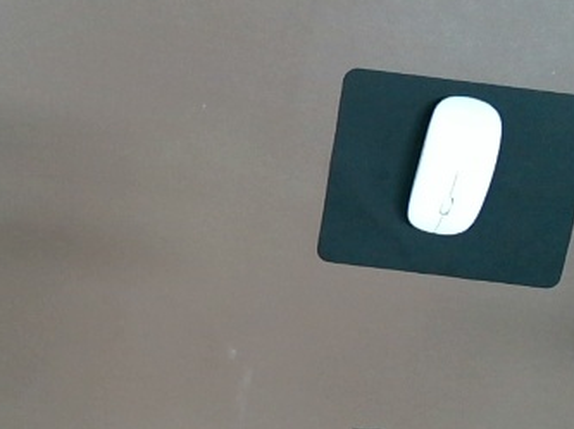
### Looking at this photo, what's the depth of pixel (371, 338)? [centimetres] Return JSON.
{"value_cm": 59.9}

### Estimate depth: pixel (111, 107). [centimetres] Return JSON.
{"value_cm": 53.1}

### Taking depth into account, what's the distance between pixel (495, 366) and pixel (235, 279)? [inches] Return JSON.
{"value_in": 9.5}

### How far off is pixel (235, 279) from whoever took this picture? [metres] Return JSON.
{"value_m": 0.575}

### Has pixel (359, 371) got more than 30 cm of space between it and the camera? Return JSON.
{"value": true}

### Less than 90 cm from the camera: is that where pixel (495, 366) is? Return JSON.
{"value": true}

